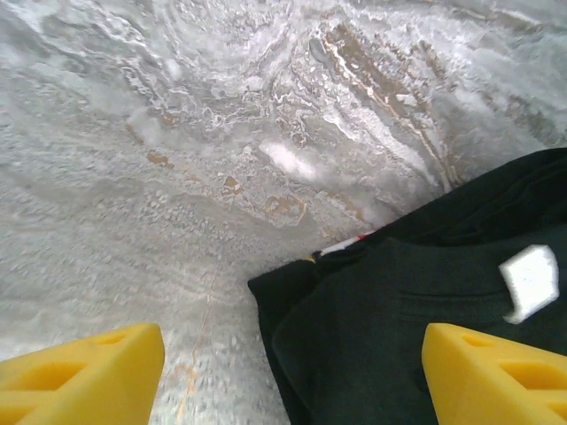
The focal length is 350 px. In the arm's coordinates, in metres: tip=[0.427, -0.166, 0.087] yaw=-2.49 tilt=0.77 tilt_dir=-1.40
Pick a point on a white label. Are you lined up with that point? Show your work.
White label: at (530, 274)
Spot straight below the gripper: (230, 322)
Offset right in the picture ≈ 0.107 m
Offset up in the picture ≈ 0.020 m
Picture right, in the arm's axes = (cos(yaw), sin(yaw)) = (cos(-2.49), sin(-2.49)) = (-0.795, -0.606)
Picture up, in the arm's axes = (-sin(yaw), cos(yaw)) = (0.606, -0.795)
Move = offset right × picture right + offset up × picture up = 0.107 × (-0.795, -0.606) + 0.020 × (0.606, -0.795) = (-0.073, -0.081) m
Target = tip + move = (0.427, -0.166) + (-0.073, -0.081) = (0.354, -0.247) m
Length of the move = √((-0.073)² + (-0.081)²) = 0.109 m
Lined up (within 0.02 m)? 0.109 ≥ 0.02, so no
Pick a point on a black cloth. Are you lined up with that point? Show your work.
Black cloth: at (355, 334)
Spot straight below the gripper: (230, 322)
Offset right in the picture ≈ 0.037 m
Offset up in the picture ≈ -0.002 m
Picture right, in the arm's axes = (cos(yaw), sin(yaw)) = (cos(-2.49), sin(-2.49)) = (-0.795, -0.606)
Picture up, in the arm's axes = (-sin(yaw), cos(yaw)) = (0.606, -0.795)
Move = offset right × picture right + offset up × picture up = 0.037 × (-0.795, -0.606) + (-0.002) × (0.606, -0.795) = (-0.031, -0.021) m
Target = tip + move = (0.427, -0.166) + (-0.031, -0.021) = (0.396, -0.187) m
Length of the move = √((-0.031)² + (-0.021)²) = 0.037 m
Lined up (within 0.02 m)? 0.037 ≥ 0.02, so no
